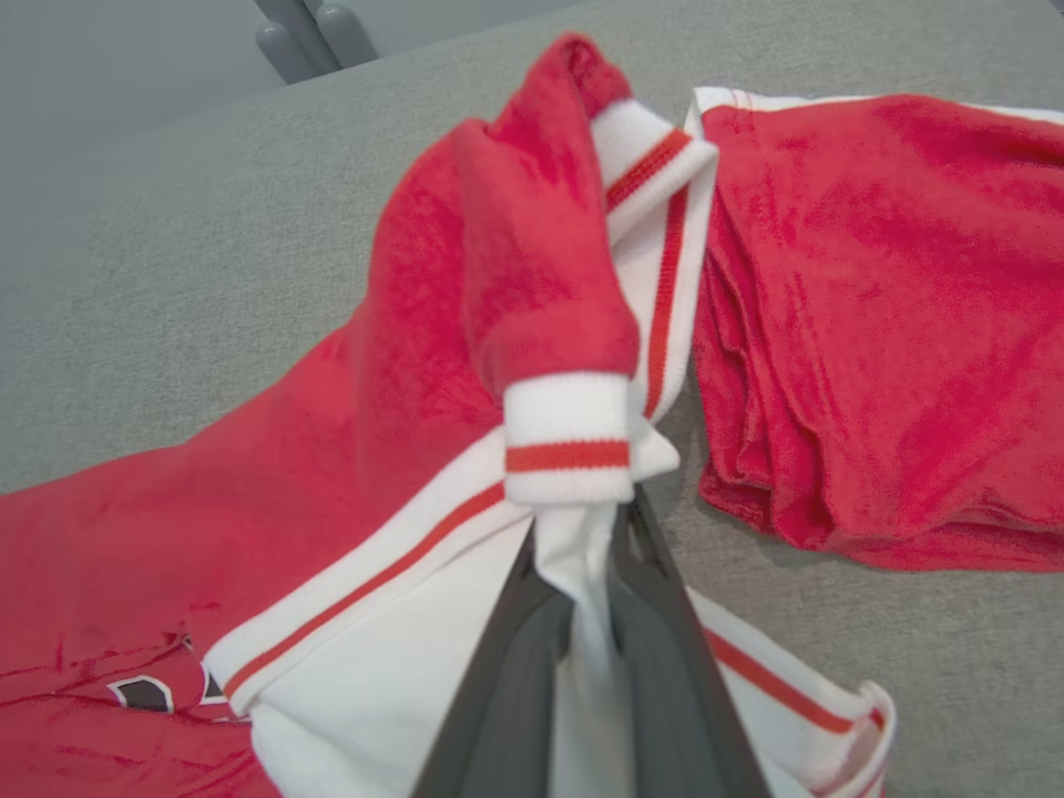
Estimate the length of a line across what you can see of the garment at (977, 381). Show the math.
Real size ≈ 13.1 cm
Edge pixels: (977, 106), (977, 568)
Apparent size = 568 − 106 = 462 px
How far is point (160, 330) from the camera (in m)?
0.241
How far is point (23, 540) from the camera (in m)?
0.199
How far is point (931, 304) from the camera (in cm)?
14.4
